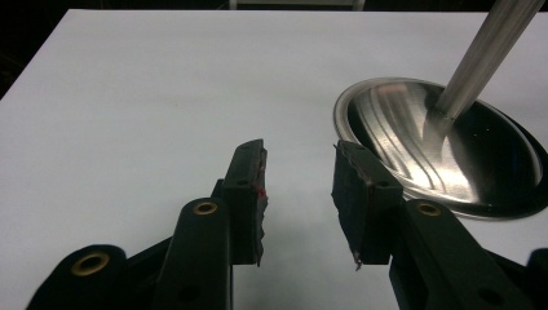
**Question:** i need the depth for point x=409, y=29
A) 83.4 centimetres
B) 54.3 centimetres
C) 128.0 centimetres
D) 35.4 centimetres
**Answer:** D

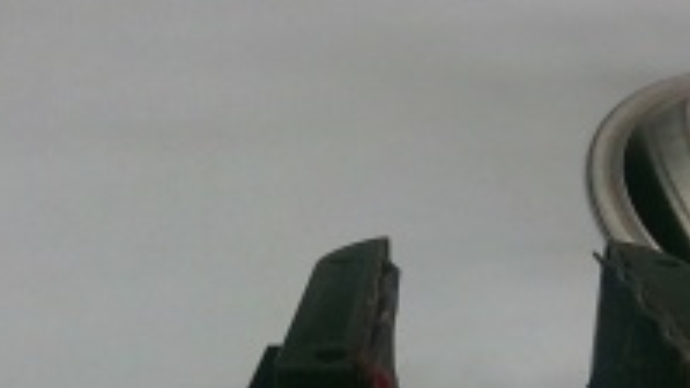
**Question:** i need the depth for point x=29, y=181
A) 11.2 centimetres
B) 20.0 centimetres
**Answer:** B

